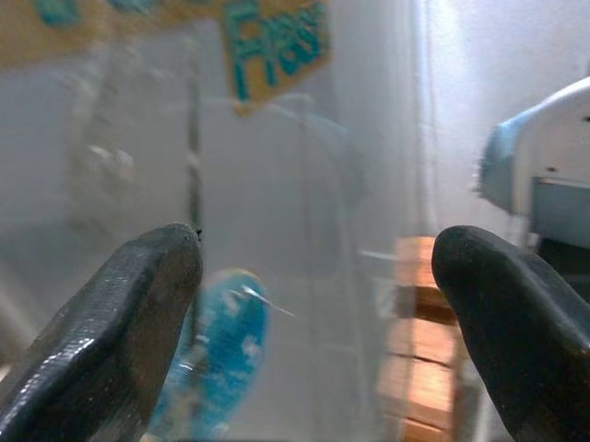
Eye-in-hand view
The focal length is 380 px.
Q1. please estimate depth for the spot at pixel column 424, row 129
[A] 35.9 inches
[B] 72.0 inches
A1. A

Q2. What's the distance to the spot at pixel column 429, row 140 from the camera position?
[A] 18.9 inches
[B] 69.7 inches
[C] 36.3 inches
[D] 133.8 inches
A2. C

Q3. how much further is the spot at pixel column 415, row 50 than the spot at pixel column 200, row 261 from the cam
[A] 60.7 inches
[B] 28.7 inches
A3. B

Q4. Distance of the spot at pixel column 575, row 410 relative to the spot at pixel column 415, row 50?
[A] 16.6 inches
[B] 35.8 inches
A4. B

